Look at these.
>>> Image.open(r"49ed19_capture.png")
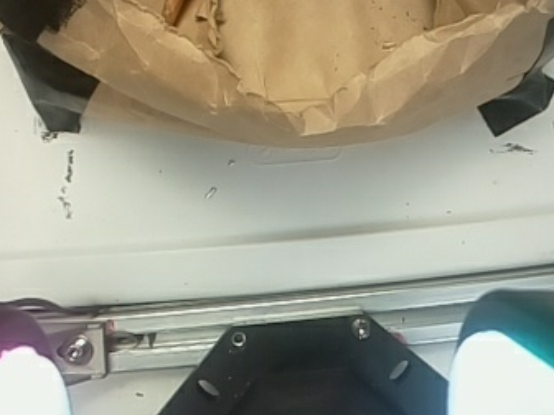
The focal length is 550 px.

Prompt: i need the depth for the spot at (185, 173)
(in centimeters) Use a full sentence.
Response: Seen from the camera, the spot at (185, 173) lies at a depth of 28.2 cm.

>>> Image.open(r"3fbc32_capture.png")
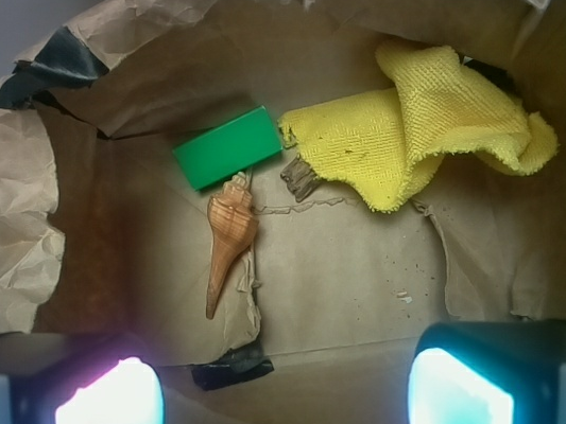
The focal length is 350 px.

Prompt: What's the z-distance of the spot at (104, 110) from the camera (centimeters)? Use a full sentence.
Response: Looking through the camera, the spot at (104, 110) is about 19.4 cm away.

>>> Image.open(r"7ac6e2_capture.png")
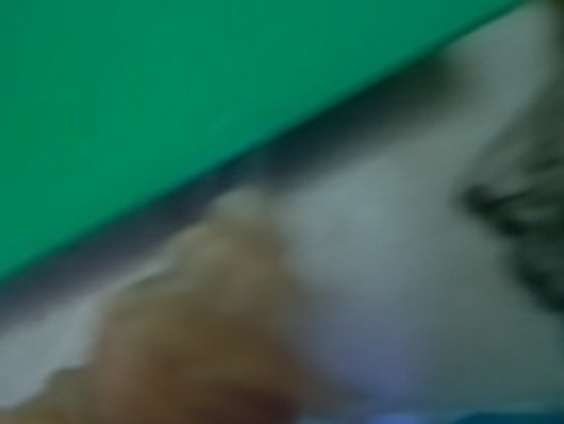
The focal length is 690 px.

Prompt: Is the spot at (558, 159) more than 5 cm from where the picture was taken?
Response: Yep.

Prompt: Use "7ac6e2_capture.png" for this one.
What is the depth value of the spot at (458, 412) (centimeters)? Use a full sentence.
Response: The spot at (458, 412) lies at roughly 6.9 cm from the camera.

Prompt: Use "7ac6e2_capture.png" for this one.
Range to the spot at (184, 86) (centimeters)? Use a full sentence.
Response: Looking through the camera, the spot at (184, 86) is about 5.2 cm away.

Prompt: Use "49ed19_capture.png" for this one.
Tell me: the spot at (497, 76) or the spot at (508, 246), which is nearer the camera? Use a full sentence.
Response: Depth-wise, of the spot at (497, 76) and the spot at (508, 246), the nearer is the spot at (497, 76).

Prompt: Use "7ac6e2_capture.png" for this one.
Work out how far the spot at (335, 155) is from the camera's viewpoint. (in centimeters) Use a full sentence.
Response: The spot at (335, 155) is at a depth of 7.2 cm.

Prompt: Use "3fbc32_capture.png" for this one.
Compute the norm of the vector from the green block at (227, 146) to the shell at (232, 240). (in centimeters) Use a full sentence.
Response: The Euclidean distance from the green block at (227, 146) to the shell at (232, 240) measures 5.7 cm.

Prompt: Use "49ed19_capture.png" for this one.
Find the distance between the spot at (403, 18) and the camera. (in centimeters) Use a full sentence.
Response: The distance from the camera to the spot at (403, 18) is 28.7 cm.

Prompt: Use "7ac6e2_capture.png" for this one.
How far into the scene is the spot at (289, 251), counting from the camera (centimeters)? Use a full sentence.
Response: Along the camera's viewing axis, the spot at (289, 251) is 7.0 cm out.

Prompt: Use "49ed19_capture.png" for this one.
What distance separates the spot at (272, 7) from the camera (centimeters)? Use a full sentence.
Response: The range from the camera to the spot at (272, 7) is 28.2 cm.

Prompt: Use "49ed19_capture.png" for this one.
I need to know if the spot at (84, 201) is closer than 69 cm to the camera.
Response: Yep.

